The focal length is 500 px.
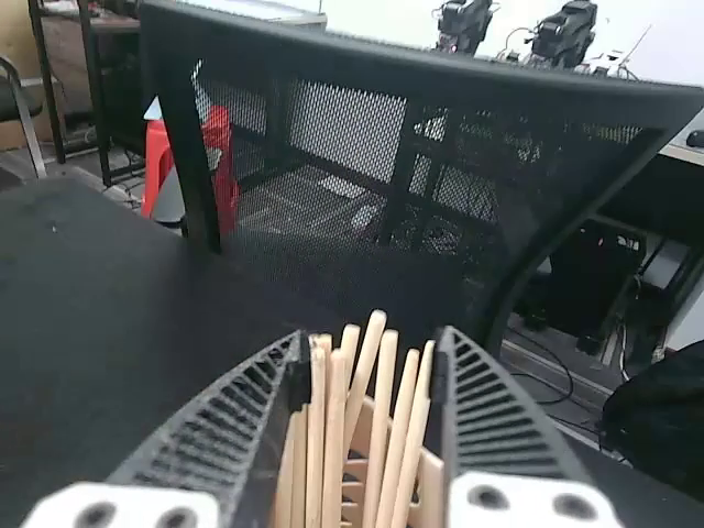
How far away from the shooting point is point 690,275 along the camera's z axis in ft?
5.219

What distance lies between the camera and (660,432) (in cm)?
116.2

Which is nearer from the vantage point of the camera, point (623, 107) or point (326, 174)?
point (623, 107)

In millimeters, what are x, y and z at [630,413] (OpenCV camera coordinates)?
(727, 395, 1273)

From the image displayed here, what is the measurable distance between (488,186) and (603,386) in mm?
1327

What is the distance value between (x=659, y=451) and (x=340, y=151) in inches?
45.56

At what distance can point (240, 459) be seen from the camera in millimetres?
85

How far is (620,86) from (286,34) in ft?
0.814

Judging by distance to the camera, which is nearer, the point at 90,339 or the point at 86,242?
the point at 90,339

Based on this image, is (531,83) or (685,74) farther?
(685,74)

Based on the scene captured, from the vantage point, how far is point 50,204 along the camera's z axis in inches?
20.72

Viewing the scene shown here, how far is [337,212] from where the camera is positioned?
0.507 m

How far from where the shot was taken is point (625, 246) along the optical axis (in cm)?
154.7

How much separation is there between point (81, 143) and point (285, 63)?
2.192m

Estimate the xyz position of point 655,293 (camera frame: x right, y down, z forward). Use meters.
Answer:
(1.075, 0.123, 1.738)

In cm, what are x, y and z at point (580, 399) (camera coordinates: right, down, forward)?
(68.4, 41.3, 145.8)

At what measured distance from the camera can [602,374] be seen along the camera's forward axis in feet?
5.108

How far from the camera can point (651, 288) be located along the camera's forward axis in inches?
68.57

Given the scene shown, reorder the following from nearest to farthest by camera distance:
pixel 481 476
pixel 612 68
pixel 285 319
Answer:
pixel 481 476, pixel 285 319, pixel 612 68

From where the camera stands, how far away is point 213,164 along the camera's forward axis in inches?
19.69

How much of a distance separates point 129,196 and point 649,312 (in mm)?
1993

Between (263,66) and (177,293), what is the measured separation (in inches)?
7.88

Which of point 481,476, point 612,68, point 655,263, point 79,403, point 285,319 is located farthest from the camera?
point 655,263
